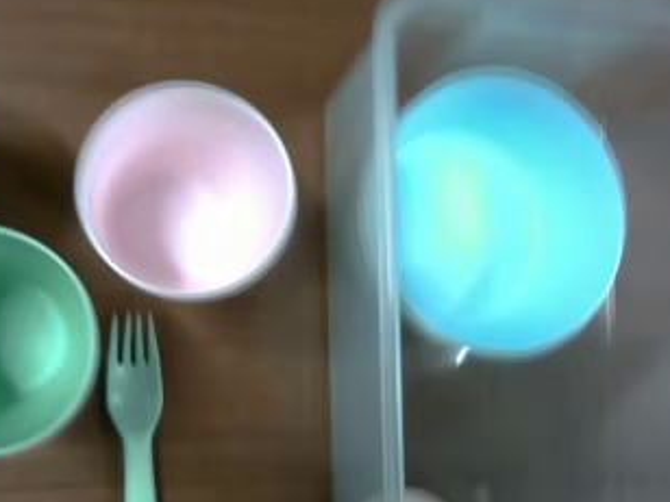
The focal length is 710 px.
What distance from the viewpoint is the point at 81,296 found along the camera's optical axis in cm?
23.2

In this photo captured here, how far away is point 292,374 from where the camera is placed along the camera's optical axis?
1.117 feet

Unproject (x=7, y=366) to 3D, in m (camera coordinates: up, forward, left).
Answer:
(-0.051, 0.295, 0.145)

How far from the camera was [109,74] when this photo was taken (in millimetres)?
329

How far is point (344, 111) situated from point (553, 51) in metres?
0.09

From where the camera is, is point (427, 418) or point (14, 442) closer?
point (14, 442)

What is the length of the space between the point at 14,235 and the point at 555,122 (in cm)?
23.6

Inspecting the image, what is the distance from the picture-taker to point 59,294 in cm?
28.0

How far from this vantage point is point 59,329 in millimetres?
303

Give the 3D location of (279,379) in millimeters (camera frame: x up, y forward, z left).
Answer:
(-62, 338, 27)

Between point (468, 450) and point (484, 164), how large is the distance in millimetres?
145

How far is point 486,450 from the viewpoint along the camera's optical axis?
1.213 feet

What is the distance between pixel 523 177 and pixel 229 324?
0.16 metres

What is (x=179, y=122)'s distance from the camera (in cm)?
27.1

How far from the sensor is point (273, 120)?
0.35 m

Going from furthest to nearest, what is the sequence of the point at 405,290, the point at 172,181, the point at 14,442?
1. the point at 405,290
2. the point at 172,181
3. the point at 14,442

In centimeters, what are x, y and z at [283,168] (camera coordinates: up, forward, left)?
(3.0, 26.1, 1.9)

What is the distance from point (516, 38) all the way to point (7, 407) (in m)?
0.26

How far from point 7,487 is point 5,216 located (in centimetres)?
12.2

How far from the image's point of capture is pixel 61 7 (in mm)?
325

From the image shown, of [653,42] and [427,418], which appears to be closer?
[653,42]

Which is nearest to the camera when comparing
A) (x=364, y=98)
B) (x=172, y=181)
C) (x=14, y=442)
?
(x=14, y=442)

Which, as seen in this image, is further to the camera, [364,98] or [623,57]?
[623,57]
